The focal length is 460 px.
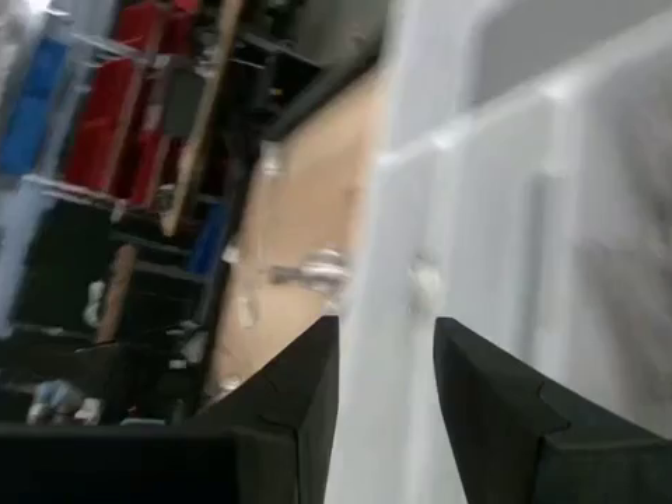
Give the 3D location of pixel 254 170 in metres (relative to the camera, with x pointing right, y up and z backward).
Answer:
(-0.133, 0.133, -0.743)

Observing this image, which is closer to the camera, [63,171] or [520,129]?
[520,129]

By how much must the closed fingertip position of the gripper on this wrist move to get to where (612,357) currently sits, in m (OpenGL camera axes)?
(0.082, -0.017, -0.044)

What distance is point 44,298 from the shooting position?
3.314 metres

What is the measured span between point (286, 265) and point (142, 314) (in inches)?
94.54

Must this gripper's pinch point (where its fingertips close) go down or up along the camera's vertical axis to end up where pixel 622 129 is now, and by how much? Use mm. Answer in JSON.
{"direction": "up", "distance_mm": 60}

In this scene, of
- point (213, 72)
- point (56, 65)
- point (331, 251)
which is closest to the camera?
point (331, 251)

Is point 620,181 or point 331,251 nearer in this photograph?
point 620,181

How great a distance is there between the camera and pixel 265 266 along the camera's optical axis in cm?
56.4

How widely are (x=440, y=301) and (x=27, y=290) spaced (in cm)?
385.0

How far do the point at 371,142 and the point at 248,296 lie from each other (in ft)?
1.016

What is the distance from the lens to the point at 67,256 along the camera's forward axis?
335.4cm

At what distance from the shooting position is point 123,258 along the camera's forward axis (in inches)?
96.95

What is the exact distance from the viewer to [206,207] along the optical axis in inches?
122.68

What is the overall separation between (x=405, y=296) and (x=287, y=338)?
22.5cm

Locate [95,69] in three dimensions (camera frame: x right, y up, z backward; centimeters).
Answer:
(-179.9, 136.9, -342.3)

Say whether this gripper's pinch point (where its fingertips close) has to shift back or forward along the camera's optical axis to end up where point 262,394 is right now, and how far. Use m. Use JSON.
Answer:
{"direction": "back", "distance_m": 0.042}

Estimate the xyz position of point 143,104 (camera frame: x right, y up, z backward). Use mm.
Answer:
(-1454, 1116, -3452)

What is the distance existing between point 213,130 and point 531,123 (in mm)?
3065

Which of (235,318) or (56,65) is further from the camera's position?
(56,65)

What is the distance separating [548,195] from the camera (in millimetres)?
195

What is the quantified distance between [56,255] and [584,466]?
388.6cm

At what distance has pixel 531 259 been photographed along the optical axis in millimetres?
196

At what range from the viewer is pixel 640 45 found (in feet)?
0.420

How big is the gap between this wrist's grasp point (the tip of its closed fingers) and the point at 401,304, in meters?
0.139

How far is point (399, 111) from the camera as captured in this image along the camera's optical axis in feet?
0.865

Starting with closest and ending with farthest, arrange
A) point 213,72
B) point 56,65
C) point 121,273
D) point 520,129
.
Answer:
point 520,129
point 121,273
point 213,72
point 56,65
